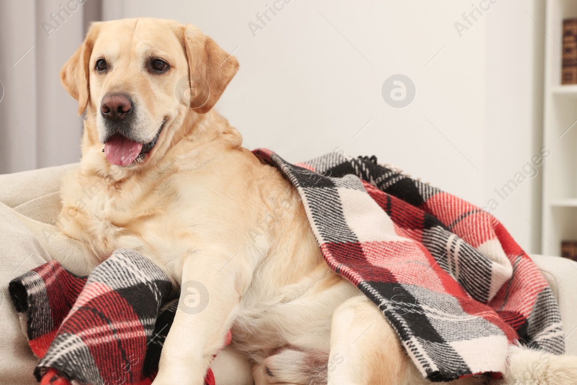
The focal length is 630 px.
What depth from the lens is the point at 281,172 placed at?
1.46 m

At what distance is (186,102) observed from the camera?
4.54 feet

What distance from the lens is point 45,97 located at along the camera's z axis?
2.44 m

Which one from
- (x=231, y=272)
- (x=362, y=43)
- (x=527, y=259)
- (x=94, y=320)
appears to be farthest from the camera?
(x=362, y=43)

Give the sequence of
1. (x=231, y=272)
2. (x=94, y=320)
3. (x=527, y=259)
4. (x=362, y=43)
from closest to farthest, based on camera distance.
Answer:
1. (x=94, y=320)
2. (x=231, y=272)
3. (x=527, y=259)
4. (x=362, y=43)

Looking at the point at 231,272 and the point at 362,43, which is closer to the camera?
the point at 231,272

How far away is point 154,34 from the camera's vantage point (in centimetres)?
137

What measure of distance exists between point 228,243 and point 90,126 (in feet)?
1.49

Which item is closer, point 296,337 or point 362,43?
point 296,337

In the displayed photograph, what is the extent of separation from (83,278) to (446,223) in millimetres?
820

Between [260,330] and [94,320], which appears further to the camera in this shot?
[260,330]

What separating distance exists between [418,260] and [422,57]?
4.53 feet

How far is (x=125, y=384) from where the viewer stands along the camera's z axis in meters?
0.95

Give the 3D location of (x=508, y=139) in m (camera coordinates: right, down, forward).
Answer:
(0.89, -0.21, 2.55)

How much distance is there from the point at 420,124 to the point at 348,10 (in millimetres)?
554

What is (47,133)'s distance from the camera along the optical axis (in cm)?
244

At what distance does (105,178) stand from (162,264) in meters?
0.25

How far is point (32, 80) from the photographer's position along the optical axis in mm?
2308

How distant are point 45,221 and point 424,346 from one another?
34.3 inches

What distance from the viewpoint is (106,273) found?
1.05 m

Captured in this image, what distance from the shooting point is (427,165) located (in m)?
2.45

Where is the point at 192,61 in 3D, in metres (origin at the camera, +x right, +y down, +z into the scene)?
(-0.21, -0.29, 1.42)

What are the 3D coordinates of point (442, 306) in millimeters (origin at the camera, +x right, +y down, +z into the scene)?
(280, 207, 1150)
